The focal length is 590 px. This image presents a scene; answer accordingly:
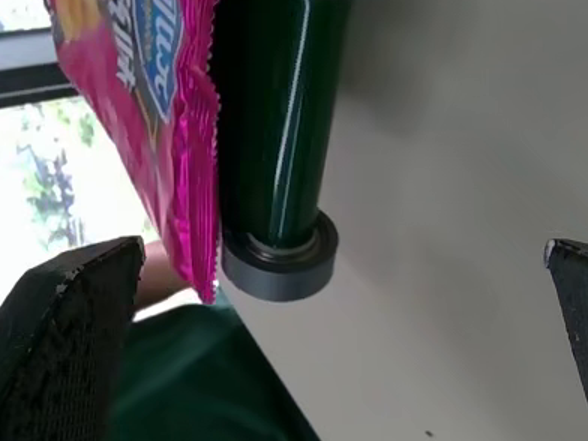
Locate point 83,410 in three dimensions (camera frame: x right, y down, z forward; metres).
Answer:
(-0.027, 0.025, 0.077)

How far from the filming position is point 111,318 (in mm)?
90

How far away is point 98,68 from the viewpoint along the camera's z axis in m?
0.20

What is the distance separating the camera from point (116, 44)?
0.568 feet

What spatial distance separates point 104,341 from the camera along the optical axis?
0.09m

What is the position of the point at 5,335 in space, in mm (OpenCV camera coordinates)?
(-32, 13, 65)

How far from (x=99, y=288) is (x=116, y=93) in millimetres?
121

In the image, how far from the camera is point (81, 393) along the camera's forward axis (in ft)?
0.25

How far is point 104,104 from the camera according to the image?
20.9cm

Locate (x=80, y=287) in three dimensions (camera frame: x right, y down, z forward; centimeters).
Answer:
(-2.7, 0.9, 7.6)

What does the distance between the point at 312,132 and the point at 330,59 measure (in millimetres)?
20

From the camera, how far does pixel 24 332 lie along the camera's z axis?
0.213ft

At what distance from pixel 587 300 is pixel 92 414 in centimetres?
7.4

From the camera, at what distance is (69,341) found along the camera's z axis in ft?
0.24

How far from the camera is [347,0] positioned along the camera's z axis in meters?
0.12
